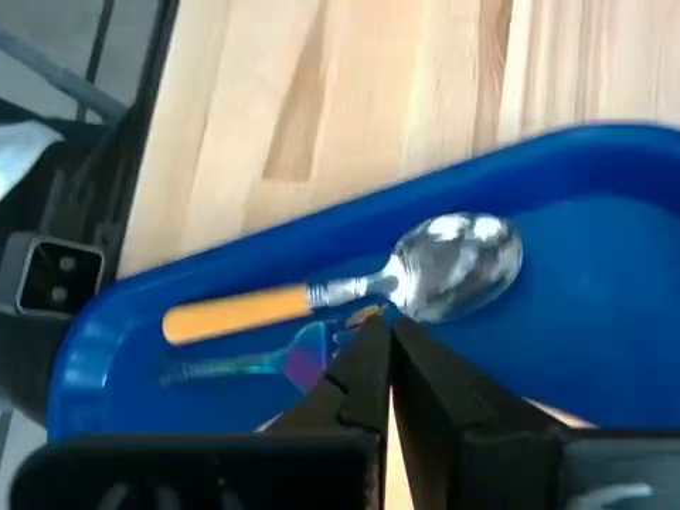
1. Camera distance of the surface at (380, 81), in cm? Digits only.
23.7
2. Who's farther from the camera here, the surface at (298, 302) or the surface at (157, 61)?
surface at (157, 61)
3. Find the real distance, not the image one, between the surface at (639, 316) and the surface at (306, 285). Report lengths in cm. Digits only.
13.7
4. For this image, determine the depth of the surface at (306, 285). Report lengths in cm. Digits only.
22.1
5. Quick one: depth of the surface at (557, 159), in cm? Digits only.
16.8
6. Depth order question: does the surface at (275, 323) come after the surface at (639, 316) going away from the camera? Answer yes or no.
Yes.
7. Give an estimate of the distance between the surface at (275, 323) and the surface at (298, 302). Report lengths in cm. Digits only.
2.2
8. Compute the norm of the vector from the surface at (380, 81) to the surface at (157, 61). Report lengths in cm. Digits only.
18.0
